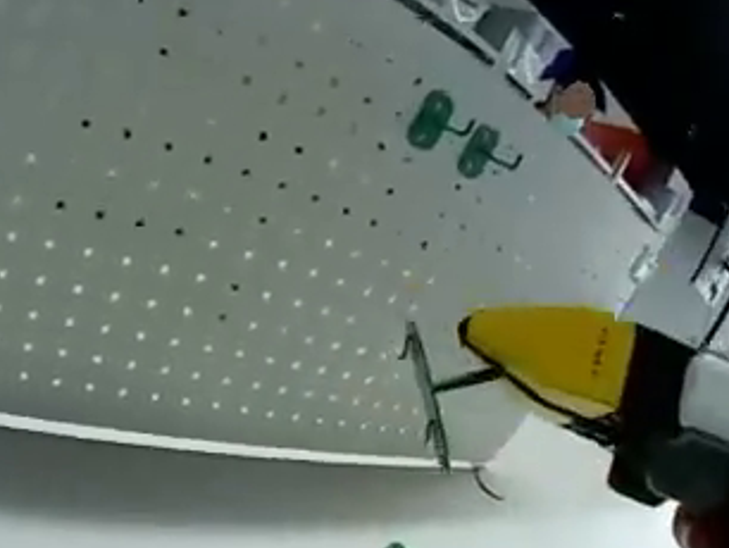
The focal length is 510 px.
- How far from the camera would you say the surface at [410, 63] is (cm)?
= 31.9
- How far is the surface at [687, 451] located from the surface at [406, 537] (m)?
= 0.369
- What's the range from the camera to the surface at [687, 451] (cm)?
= 11.4
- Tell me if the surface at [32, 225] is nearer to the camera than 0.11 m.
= No
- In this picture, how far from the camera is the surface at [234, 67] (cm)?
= 27.3
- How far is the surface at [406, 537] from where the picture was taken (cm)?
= 42.2
